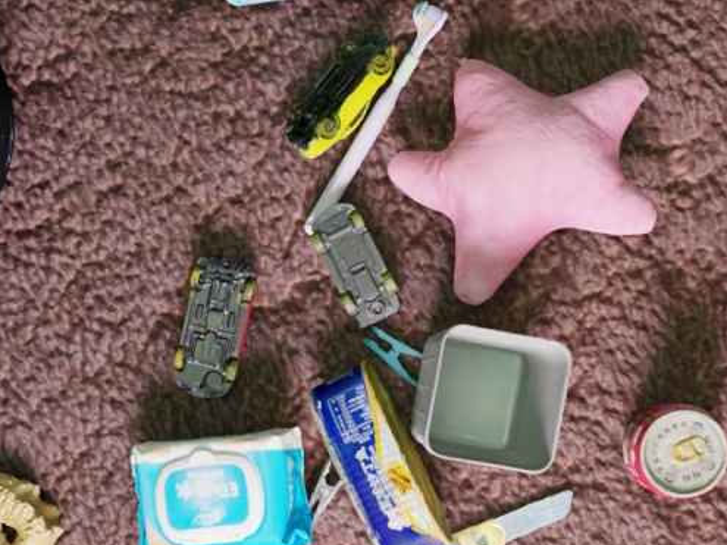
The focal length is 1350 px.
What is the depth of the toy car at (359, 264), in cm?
99.6
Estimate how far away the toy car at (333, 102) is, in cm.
98.8
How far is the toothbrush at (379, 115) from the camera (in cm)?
99.8
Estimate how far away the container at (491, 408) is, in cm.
94.9
